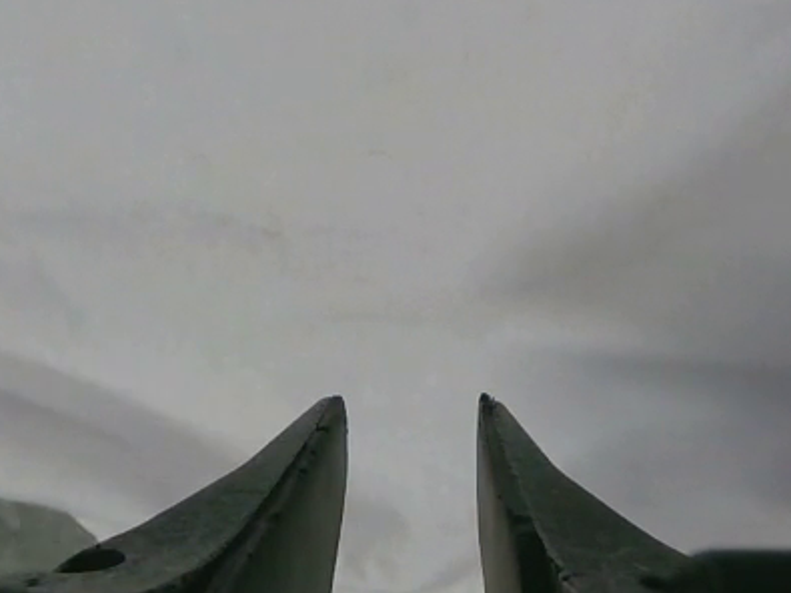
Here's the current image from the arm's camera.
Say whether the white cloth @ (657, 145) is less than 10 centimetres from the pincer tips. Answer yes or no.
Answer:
yes
